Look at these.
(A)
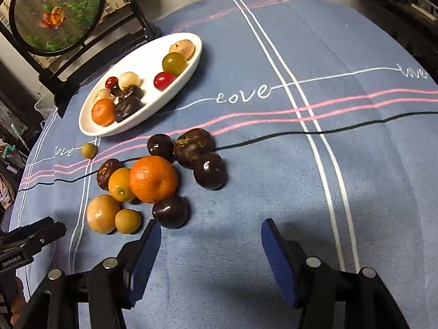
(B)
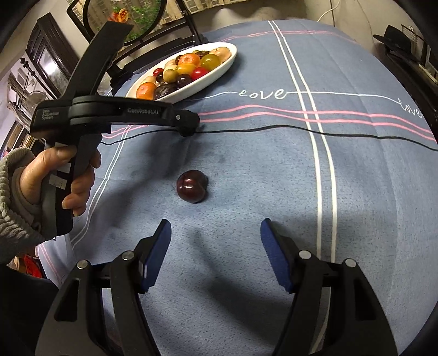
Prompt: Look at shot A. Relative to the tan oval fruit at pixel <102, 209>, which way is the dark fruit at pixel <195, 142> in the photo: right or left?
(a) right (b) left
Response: (a) right

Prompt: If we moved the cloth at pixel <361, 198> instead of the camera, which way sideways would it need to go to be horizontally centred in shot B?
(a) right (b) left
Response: (b) left

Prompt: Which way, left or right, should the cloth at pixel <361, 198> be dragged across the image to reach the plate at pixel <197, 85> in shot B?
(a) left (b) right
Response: (a) left

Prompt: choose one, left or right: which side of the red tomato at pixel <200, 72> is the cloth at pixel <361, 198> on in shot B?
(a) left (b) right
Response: (b) right

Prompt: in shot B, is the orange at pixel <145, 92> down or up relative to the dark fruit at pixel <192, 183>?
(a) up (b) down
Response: (a) up

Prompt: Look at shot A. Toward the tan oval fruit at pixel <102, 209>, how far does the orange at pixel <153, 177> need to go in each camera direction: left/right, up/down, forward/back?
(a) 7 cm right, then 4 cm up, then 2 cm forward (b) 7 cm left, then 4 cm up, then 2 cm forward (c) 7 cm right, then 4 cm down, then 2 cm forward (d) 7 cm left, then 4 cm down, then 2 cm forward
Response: (d) 7 cm left, then 4 cm down, then 2 cm forward

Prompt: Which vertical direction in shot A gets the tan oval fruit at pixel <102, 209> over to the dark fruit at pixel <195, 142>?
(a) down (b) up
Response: (b) up

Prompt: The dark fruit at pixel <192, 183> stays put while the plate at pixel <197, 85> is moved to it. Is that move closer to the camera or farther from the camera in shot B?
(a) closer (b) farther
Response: (a) closer

